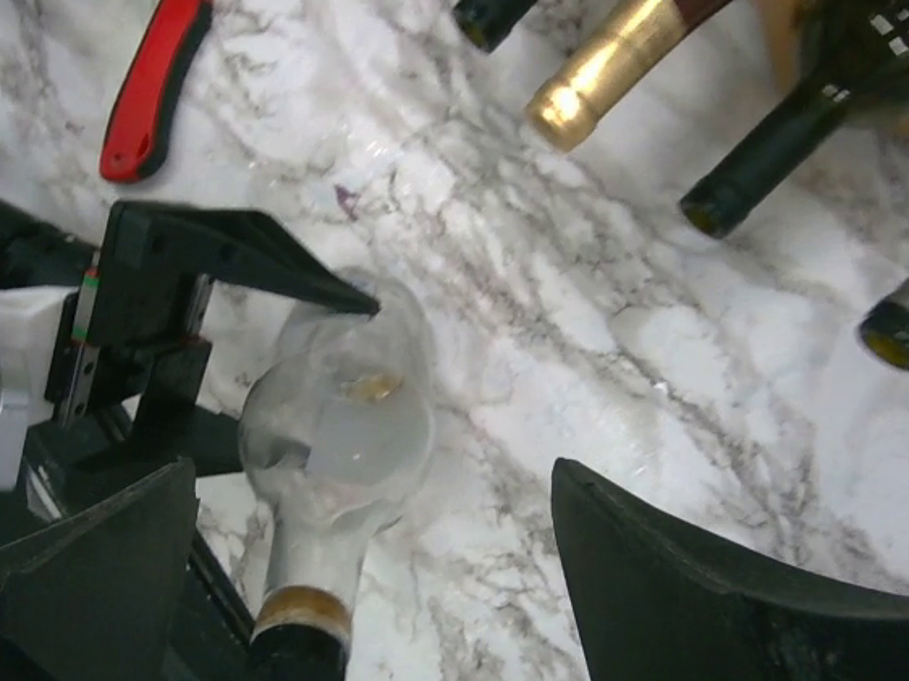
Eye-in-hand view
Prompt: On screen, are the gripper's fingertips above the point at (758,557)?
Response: yes

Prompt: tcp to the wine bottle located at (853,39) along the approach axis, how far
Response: 8.5 in

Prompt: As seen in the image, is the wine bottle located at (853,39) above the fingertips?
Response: yes

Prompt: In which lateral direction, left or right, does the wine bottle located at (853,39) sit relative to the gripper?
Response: right

